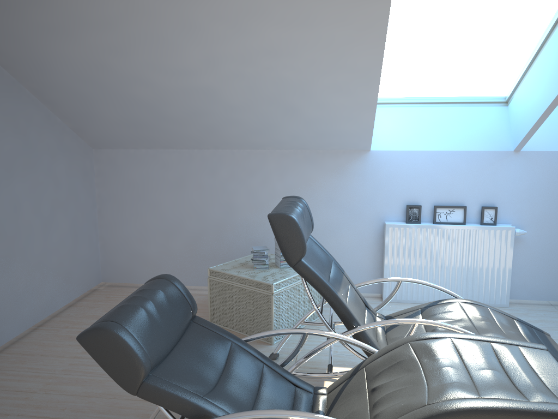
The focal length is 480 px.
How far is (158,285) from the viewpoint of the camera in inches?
95.3

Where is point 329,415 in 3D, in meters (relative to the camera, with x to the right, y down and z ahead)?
(0.25, 0.99, 2.33)

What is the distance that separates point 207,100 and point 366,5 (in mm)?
1625

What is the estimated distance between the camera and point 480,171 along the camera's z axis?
463 cm

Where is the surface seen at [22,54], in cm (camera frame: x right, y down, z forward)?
(-189, -114, 356)

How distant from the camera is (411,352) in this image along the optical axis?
2316 millimetres

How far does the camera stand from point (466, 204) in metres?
4.70

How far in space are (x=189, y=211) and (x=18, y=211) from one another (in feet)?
5.38

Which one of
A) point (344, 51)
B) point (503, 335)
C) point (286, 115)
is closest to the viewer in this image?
point (503, 335)

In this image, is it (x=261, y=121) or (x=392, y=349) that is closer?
(x=392, y=349)

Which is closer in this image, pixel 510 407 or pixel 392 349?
pixel 510 407

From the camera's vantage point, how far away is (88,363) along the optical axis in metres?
3.59

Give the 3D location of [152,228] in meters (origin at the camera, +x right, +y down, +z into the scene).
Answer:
(-1.36, 0.20, 5.17)

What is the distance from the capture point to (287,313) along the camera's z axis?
4.04 m

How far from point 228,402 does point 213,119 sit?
9.21ft

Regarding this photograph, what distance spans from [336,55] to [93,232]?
10.7ft

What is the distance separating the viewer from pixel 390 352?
241 centimetres

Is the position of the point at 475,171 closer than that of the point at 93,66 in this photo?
No

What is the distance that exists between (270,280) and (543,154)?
2845 mm

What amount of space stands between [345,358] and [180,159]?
8.60 feet

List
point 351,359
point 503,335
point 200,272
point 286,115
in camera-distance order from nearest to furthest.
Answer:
point 503,335
point 351,359
point 286,115
point 200,272

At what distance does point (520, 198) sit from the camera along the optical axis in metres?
4.62

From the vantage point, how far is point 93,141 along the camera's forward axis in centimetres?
492
